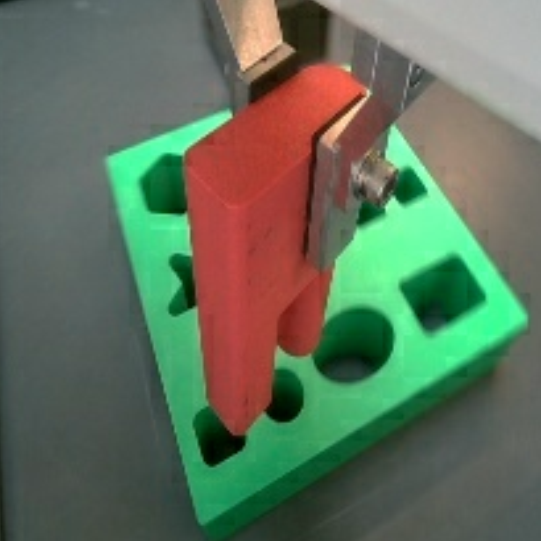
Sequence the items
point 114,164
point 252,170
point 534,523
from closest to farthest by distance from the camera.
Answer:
1. point 252,170
2. point 534,523
3. point 114,164

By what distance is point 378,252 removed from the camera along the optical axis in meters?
0.29

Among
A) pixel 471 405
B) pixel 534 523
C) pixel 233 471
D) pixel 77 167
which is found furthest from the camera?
pixel 77 167

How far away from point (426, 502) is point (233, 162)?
0.758 feet

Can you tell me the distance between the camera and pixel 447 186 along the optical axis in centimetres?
39.0

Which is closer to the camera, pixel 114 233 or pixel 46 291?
pixel 46 291

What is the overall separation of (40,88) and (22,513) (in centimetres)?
33.8

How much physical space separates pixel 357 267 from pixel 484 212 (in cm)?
16.6

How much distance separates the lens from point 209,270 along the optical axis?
125 millimetres

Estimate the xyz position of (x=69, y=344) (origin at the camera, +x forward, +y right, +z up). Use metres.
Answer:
(0.311, -0.153, -0.042)

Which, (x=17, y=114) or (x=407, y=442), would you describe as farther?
(x=17, y=114)

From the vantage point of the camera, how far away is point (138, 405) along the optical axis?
0.952 feet

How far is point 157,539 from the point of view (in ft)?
0.82

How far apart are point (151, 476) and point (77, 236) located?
0.18 m

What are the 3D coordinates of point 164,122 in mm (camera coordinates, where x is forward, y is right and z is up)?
(425, -107, 112)

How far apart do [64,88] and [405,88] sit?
1.468 feet

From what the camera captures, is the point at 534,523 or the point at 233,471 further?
the point at 534,523

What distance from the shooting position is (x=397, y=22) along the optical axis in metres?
0.07

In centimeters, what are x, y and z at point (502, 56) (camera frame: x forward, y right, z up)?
(6.2, 3.5, 2.4)

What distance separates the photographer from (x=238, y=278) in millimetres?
118

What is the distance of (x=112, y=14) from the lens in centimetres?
51.4

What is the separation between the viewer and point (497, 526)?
257 mm

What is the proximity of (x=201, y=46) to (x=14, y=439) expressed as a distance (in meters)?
0.36
